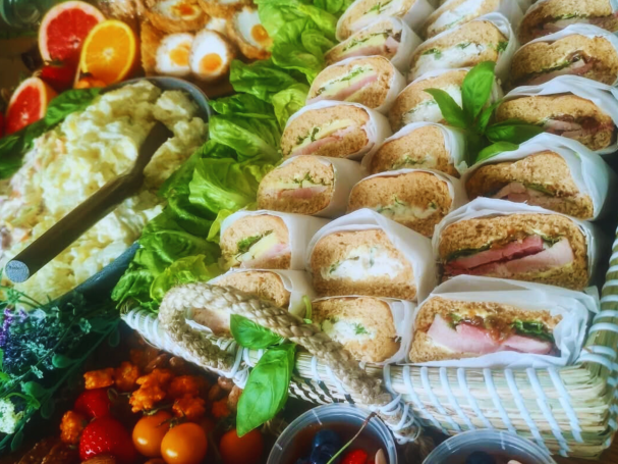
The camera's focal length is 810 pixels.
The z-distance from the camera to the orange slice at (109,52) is 957 mm.
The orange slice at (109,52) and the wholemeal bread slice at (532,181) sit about 592 mm from each other.
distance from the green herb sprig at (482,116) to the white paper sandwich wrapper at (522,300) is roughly 152 mm
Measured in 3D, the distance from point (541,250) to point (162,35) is 596 mm.
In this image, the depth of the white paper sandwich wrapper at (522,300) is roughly 480 mm.
